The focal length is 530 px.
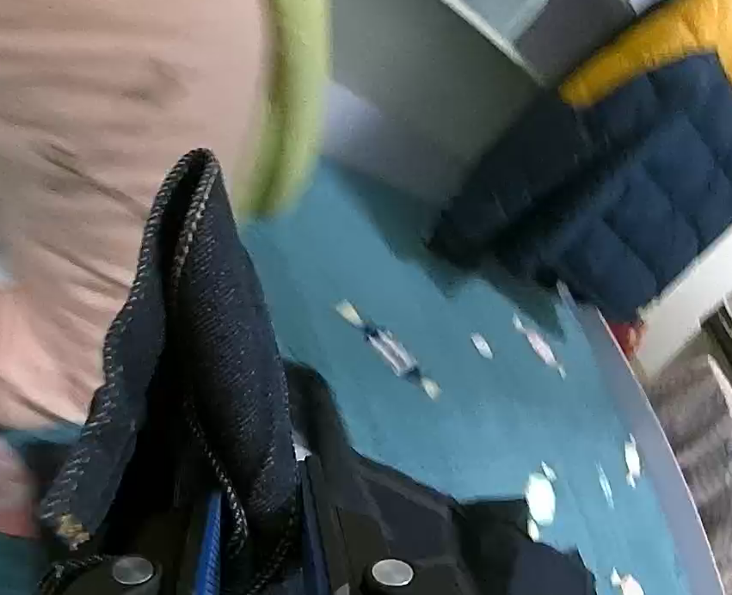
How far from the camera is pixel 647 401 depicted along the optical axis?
3.815ft

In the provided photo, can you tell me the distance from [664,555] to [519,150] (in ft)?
2.864

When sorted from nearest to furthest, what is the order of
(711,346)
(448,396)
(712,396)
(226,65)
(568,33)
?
(226,65) → (448,396) → (568,33) → (712,396) → (711,346)

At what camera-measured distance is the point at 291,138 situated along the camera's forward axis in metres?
0.450

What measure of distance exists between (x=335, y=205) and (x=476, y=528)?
22.25 inches

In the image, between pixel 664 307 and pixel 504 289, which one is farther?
pixel 664 307

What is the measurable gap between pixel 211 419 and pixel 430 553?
479mm

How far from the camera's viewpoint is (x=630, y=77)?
664 millimetres

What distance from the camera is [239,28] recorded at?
0.904 feet

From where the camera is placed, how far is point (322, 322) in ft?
2.131

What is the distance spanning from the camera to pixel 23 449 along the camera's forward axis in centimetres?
30.4

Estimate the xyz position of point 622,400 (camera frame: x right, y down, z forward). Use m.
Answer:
(0.653, 0.237, 1.203)

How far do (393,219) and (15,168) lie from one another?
821 mm

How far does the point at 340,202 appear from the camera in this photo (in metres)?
0.917

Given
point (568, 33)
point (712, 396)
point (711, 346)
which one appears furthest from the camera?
point (711, 346)

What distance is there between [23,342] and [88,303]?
48 mm

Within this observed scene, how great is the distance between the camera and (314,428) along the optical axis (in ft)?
1.638

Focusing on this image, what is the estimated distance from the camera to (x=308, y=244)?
0.752m

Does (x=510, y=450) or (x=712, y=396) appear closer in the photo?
(x=510, y=450)

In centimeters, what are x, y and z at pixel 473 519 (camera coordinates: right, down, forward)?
(13.1, 24.7, 56.0)

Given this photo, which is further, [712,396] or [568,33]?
[712,396]

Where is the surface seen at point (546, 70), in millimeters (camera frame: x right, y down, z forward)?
(362, -433, 914)

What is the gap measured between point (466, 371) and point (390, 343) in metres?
0.166
